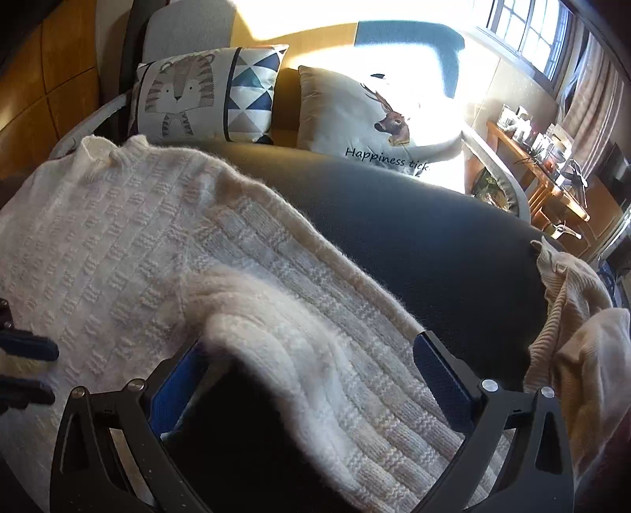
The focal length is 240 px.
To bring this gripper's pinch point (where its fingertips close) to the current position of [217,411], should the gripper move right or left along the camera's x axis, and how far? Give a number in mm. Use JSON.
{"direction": "left", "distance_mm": 51}

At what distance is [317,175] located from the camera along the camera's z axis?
0.25m

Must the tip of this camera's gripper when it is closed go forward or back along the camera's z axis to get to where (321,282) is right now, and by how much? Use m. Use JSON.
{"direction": "forward", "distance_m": 0.032}

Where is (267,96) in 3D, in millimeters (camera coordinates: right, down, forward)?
(-123, -469, 554)

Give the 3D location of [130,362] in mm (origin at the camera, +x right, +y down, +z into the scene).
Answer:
(-104, 57, 102)

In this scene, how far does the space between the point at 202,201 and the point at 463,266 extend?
0.806 feet

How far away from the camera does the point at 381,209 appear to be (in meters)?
0.23

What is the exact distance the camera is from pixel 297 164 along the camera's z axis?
10.03 inches

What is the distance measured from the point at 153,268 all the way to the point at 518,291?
13.77 inches

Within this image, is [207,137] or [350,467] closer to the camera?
[350,467]

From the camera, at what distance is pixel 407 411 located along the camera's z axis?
4.54 inches

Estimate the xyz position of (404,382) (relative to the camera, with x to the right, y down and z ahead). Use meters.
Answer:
(0.056, 0.072, 0.126)

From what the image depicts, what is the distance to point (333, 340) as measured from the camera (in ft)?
0.43

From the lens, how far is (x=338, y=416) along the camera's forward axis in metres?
0.11

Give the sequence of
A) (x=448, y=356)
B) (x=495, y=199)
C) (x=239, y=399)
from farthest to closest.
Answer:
(x=495, y=199), (x=239, y=399), (x=448, y=356)

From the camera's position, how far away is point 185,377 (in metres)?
0.08

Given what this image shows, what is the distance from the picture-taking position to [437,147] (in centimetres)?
55.9

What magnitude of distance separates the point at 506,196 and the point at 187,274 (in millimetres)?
641

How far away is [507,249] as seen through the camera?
23.8 cm

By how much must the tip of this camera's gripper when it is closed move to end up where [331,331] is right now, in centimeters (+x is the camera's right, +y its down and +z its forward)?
(1.1, 0.3, 0.9)

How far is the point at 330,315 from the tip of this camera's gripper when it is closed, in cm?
2.1

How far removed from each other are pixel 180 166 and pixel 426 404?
28.2 cm

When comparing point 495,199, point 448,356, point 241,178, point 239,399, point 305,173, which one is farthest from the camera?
point 495,199

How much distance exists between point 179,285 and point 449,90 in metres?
0.92

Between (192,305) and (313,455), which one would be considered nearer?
(313,455)

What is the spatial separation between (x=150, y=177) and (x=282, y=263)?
0.17m
